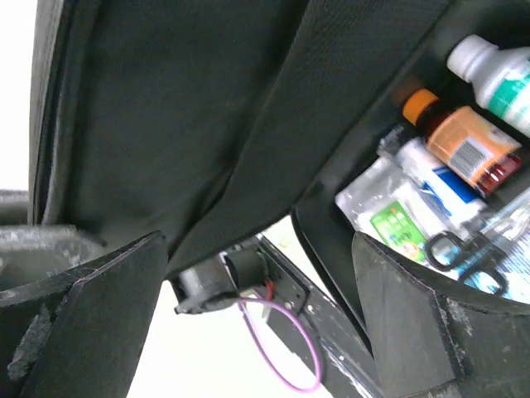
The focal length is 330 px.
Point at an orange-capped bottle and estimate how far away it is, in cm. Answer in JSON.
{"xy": [472, 145], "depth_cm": 24.1}
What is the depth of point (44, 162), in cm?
9.7
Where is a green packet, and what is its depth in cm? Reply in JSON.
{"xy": [392, 223], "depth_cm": 31.5}
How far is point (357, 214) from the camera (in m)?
0.35
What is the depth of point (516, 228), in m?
0.24
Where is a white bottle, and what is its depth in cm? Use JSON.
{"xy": [498, 74], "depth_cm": 22.7}
